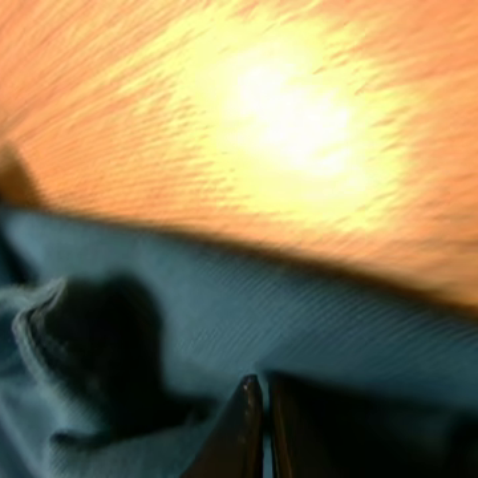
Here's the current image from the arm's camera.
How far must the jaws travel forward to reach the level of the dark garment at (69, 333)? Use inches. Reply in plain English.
The approach depth from the fingertips to the dark garment is about 0.9 inches.

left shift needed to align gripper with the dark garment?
yes

